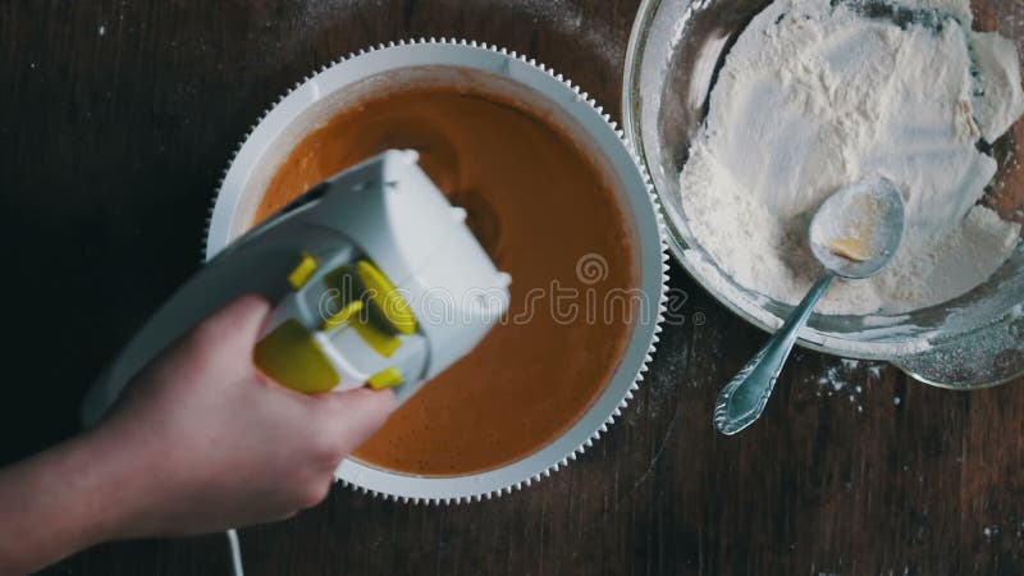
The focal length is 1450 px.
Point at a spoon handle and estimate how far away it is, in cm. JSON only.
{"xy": [763, 369], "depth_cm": 67.3}
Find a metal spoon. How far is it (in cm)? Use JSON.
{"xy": [840, 252], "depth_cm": 70.3}
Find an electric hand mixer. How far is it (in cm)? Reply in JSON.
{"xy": [343, 288], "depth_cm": 55.9}
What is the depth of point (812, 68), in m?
0.711
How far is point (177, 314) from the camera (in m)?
0.614
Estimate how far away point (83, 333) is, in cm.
70.5
